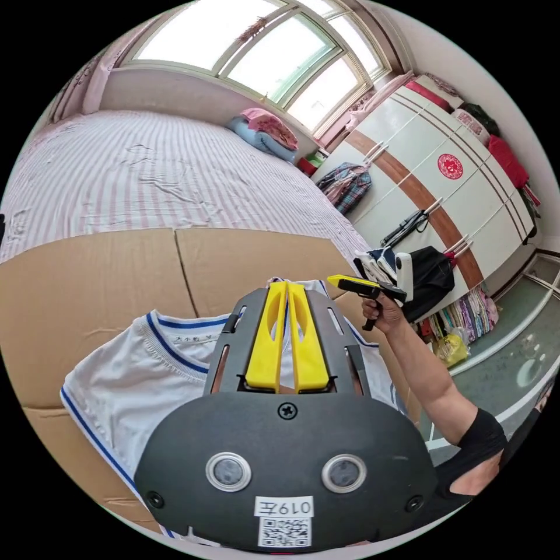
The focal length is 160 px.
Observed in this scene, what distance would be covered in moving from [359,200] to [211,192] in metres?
1.673

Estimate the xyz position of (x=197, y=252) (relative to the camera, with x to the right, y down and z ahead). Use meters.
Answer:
(-0.148, -0.055, 0.262)

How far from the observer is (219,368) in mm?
66

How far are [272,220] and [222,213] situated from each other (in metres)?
0.174

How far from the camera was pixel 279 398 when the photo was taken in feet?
0.164

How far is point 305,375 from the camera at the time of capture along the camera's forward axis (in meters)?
0.064

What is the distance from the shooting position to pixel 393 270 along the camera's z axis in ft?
2.011

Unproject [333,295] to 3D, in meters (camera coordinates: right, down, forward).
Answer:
(0.146, 0.032, 0.450)

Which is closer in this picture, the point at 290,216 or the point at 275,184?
the point at 290,216

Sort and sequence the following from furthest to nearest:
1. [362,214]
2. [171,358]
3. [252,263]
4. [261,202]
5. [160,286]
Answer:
[362,214], [261,202], [252,263], [160,286], [171,358]

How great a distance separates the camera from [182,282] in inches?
8.64

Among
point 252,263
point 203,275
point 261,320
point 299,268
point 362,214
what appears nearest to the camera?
point 261,320

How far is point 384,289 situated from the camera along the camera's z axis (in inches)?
11.88

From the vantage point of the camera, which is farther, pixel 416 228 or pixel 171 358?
pixel 416 228

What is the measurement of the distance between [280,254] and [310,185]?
1061 mm

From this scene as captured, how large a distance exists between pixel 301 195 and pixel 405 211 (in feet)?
4.092

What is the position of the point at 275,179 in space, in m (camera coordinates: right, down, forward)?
(-0.040, -0.571, 0.801)

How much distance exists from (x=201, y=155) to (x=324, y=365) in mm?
802

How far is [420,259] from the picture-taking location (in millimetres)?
1259

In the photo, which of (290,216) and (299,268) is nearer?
(299,268)

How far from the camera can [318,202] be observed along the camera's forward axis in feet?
3.303

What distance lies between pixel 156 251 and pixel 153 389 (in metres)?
0.199

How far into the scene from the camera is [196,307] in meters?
0.214
